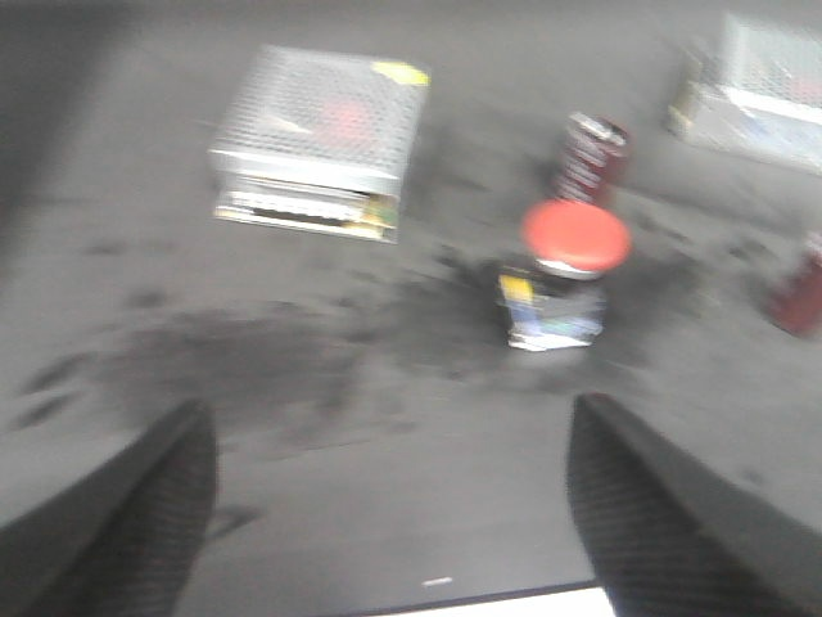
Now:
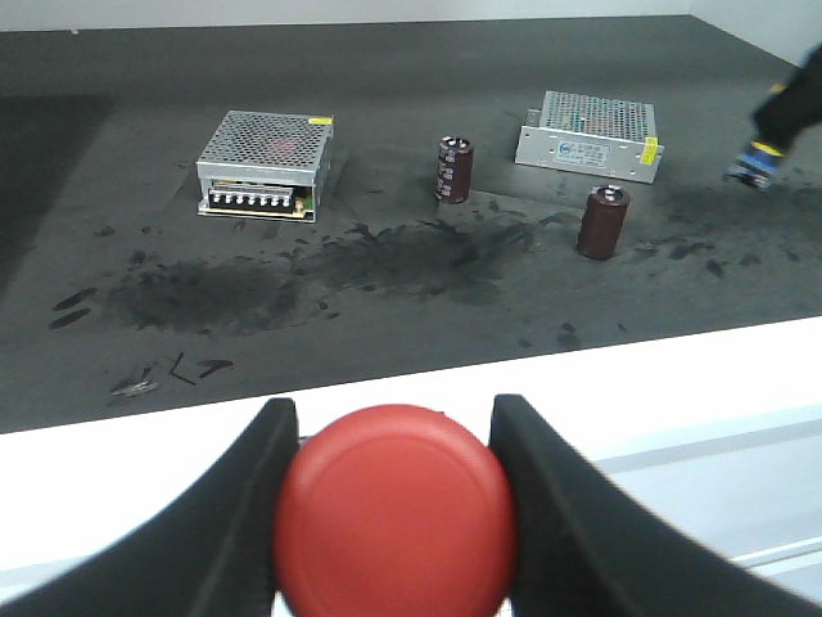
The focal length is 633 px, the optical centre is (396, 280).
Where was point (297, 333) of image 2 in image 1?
[354, 460]
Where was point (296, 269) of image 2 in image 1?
[359, 331]
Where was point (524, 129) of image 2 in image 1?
[705, 95]
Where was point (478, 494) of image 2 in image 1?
moved
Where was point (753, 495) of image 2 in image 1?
out of view
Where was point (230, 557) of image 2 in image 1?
on the gripper
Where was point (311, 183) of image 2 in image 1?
[383, 189]
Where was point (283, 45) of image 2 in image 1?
out of view
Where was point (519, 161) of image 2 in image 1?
[687, 140]
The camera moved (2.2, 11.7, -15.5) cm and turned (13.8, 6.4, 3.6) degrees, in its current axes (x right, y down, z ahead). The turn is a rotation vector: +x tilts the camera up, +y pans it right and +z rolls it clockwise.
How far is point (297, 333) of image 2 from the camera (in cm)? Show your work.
In image 1: (354, 460)
Lens distortion: small
With the camera's turn undone = (354, 460) rotated by (-13.8, -6.4, -3.6) degrees = (291, 650)
Shift in y = 650 - 333 = 317 px
Pixels from centre = 650 - 280 = 370 px
Depth = (focal length · move down - pixels from centre · move ahead) / shift = (633 · 11.7 - 370 · (-15.5)) / 317 = (7406.1 - (-5735)) / 317 = 13141.1 / 317 = 41.5 cm
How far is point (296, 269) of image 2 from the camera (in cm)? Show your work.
In image 1: (359, 331)
Lens distortion: small
With the camera's turn undone = (359, 331) rotated by (-13.8, -6.4, -3.6) degrees = (292, 497)
Shift in y = 497 - 269 = 228 px
Pixels from centre = 497 - 280 = 217 px
Depth = (focal length · move down - pixels from centre · move ahead) / shift = (633 · 11.7 - 217 · (-15.5)) / 228 = (7406.1 - (-3363.5)) / 228 = 10769.6 / 228 = 47.2 cm
